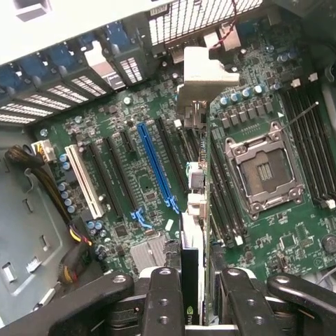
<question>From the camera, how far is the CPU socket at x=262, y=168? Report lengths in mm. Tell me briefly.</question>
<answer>I'd estimate 316 mm.</answer>
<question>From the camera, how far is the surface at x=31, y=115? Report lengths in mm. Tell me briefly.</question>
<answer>I'd estimate 272 mm.</answer>
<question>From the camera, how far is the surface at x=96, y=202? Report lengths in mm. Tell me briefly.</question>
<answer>I'd estimate 310 mm.</answer>
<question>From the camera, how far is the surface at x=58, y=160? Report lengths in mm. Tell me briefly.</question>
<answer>I'd estimate 315 mm.</answer>
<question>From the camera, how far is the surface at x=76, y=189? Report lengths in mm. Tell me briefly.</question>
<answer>I'd estimate 319 mm.</answer>
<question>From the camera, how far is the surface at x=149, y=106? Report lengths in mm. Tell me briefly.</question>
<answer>I'd estimate 311 mm.</answer>
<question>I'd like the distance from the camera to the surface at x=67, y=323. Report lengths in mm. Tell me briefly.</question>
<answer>Maybe 80 mm.</answer>
